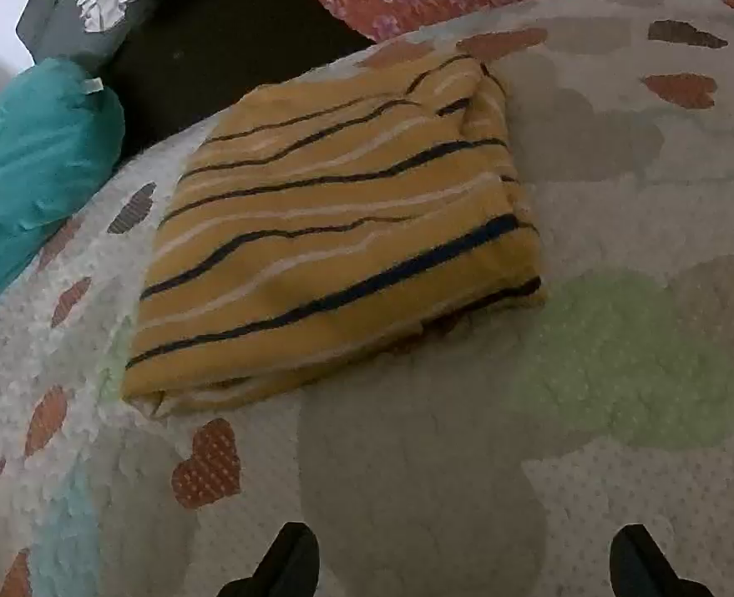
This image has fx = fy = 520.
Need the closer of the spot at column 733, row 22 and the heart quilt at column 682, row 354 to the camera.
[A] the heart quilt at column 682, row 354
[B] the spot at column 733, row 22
[A]
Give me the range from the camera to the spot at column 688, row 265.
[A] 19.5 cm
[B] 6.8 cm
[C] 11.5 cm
[A]
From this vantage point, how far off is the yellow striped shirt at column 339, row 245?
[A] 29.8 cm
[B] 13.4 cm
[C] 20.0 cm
[C]
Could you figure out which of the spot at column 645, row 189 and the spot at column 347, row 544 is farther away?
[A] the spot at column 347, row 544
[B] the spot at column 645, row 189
[B]
